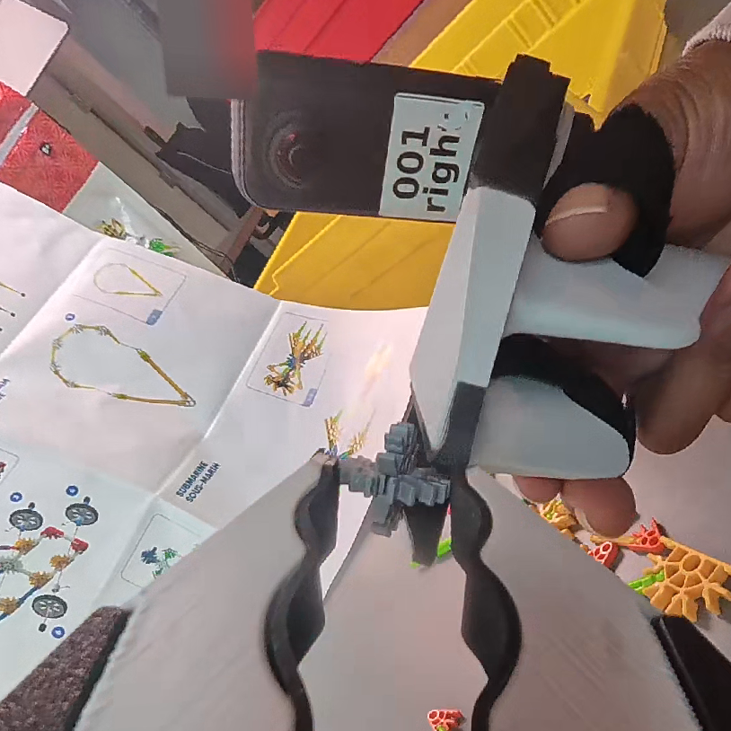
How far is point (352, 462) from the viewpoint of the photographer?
0.465 feet

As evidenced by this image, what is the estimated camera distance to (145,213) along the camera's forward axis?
69.3 centimetres

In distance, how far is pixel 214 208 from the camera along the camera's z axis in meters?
4.639

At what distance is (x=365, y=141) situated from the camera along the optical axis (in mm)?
262

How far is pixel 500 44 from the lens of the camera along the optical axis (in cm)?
62.7

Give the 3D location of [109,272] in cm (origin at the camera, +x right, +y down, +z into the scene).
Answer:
(-18.4, -5.8, 56.9)

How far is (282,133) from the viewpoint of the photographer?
257 mm

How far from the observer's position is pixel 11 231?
579 mm

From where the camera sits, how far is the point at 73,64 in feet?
16.519

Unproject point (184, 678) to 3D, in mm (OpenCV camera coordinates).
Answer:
(-21, 37, 80)

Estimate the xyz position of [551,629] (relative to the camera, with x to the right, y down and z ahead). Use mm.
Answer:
(24, 34, 86)

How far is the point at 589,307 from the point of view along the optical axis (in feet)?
0.531
